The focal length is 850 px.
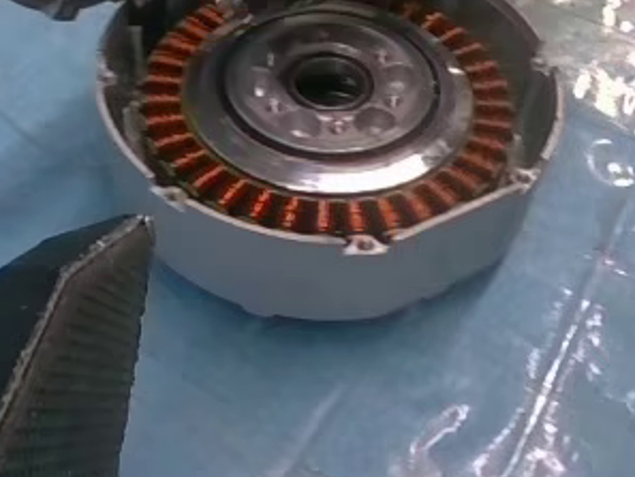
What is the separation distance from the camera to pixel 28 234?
7.01 inches

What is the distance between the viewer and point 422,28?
0.18m

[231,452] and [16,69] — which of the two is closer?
[231,452]

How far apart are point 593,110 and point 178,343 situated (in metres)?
0.12

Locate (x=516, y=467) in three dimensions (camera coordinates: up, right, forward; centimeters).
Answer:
(-4.0, 3.5, 15.2)

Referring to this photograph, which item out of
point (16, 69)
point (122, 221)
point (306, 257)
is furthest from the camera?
point (16, 69)

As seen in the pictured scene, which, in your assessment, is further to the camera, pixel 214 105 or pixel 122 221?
pixel 214 105

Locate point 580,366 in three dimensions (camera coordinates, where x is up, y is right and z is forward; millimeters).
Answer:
(-25, 51, 166)

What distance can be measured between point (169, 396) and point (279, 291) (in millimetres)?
28

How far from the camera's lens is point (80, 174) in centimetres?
18.9

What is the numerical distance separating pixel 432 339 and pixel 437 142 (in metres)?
0.04

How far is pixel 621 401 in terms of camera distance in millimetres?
162

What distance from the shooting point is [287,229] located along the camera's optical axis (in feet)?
0.48

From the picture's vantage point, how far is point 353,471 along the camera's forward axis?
15.0 cm

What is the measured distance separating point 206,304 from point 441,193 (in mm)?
51

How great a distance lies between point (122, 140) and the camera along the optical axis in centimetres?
15.2

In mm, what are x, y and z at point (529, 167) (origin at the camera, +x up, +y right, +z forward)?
(14, 41, 161)

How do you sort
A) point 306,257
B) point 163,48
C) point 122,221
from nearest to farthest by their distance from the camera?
point 122,221, point 306,257, point 163,48

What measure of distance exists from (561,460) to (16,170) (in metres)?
0.13

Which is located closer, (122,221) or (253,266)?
(122,221)

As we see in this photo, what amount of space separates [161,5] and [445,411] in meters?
0.10

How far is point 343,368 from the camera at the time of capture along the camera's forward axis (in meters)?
0.16

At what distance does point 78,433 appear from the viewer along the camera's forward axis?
79mm
